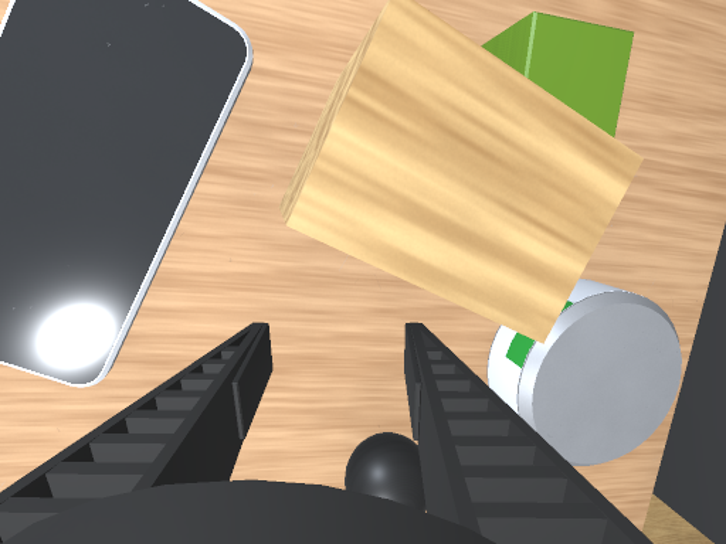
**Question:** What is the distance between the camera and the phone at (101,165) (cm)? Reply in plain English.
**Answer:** Its depth is about 14.8 cm.

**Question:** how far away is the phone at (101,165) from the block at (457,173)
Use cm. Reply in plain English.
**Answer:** ~12.6 cm

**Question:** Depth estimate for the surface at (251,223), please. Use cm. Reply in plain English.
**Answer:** About 17.1 cm from the camera.

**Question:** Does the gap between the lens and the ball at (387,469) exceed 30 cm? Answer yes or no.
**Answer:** No

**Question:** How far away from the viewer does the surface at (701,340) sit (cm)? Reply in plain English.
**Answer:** Maybe 54.2 cm.

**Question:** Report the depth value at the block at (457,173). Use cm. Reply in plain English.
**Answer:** The camera is 10.0 cm from the block at (457,173).

